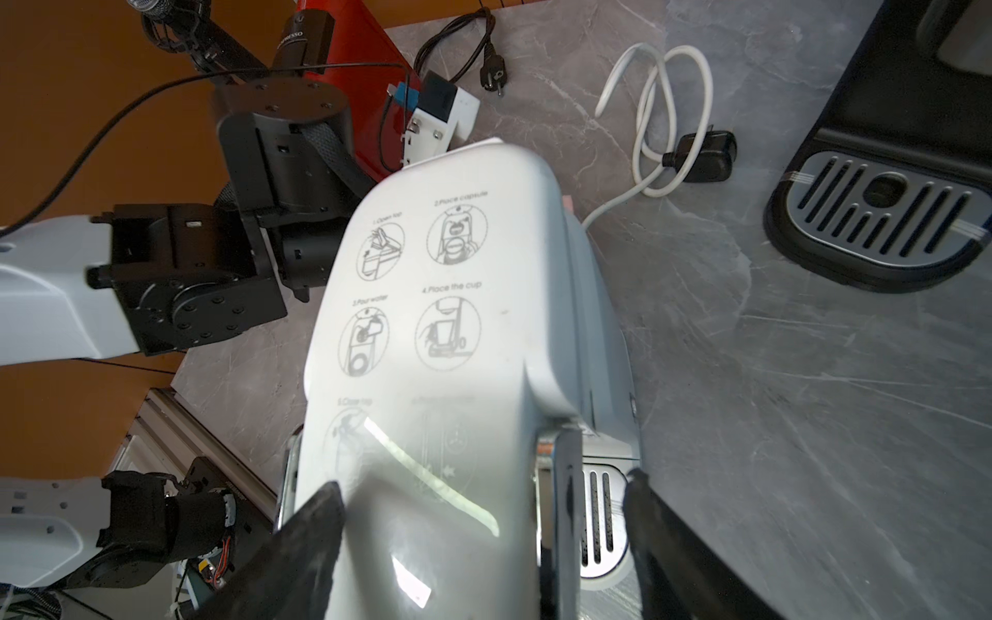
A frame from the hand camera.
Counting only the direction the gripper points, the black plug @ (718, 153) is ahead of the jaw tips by 26.4 cm.
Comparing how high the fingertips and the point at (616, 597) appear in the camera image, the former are higher.
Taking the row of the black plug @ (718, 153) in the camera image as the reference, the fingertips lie below it.
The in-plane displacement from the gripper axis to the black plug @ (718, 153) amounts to 20.1 cm to the right and 6.1 cm up.
